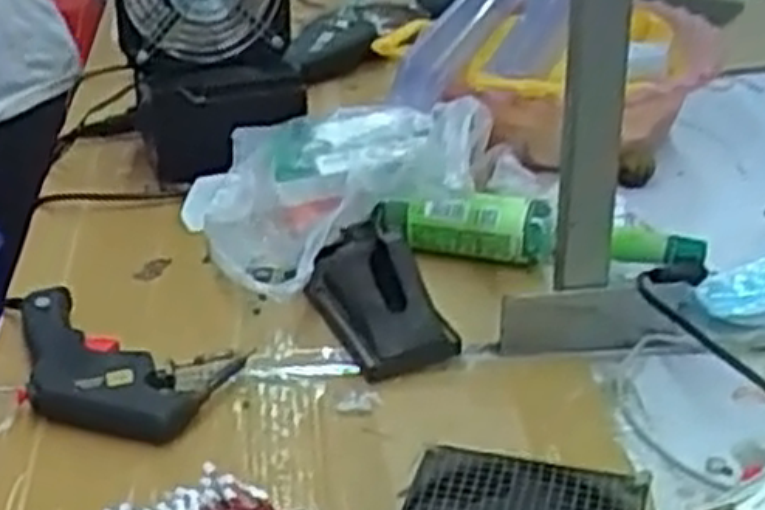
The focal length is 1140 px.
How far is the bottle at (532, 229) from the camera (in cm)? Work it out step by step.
Edges: (380, 216), (707, 251)
Actual span ~ 23.9 cm
Span in the image = sqrt((707 - 380)**2 + (251 - 216)**2) = 329 px
Distance = focal length * actual span / span in the image = 1140 * 23.9 / 329 = 82.8 cm
